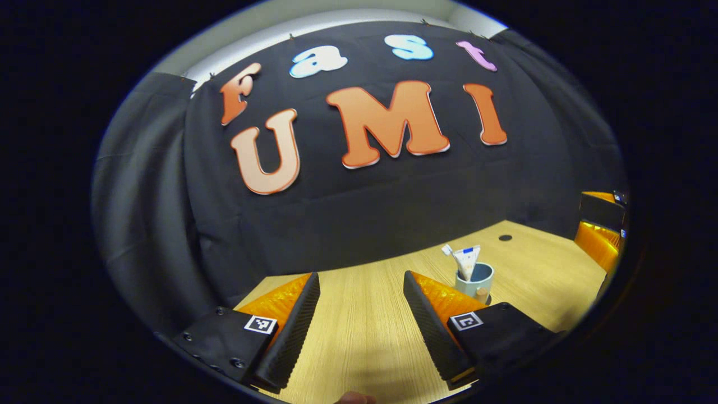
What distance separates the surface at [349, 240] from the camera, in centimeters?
54.9 cm

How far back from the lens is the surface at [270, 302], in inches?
3.6 in

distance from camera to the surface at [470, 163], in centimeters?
46.5 cm

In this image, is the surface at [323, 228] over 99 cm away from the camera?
no

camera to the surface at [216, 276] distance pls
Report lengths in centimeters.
49.2 cm

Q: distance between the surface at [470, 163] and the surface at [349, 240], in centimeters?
47.0 cm

